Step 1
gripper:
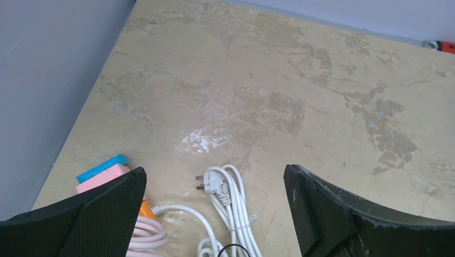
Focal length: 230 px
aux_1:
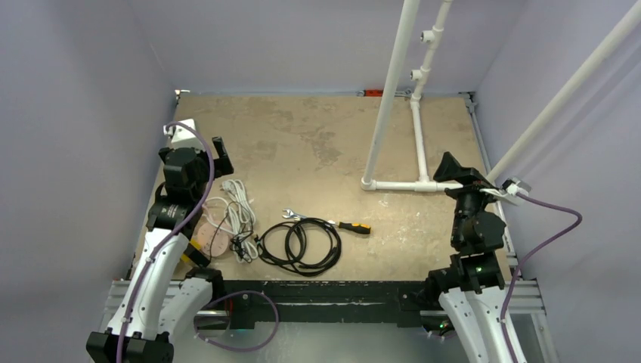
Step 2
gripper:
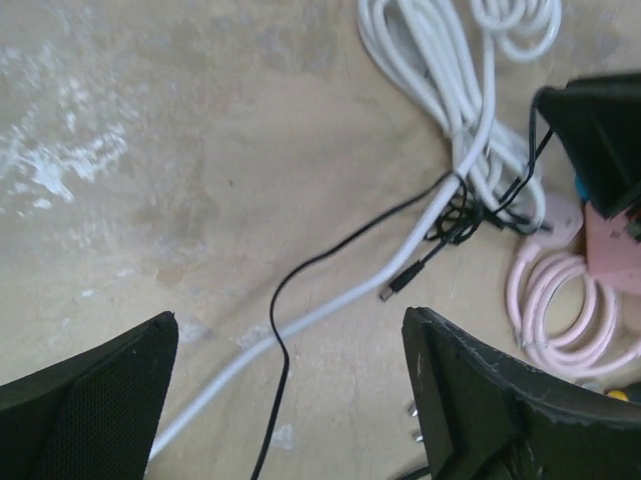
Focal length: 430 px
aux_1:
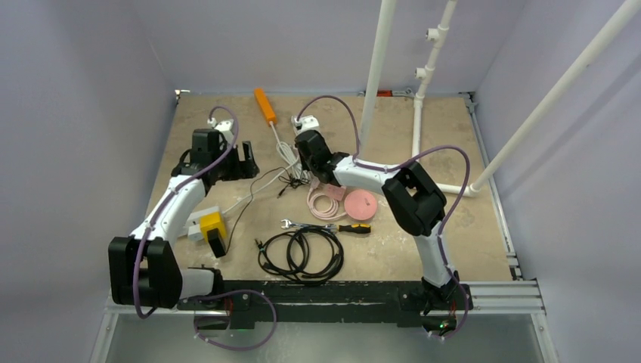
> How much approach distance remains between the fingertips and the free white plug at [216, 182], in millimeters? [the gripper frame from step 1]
about 85 mm
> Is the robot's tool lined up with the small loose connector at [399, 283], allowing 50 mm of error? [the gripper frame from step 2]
no
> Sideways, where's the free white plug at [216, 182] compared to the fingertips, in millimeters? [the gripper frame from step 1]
13 mm left
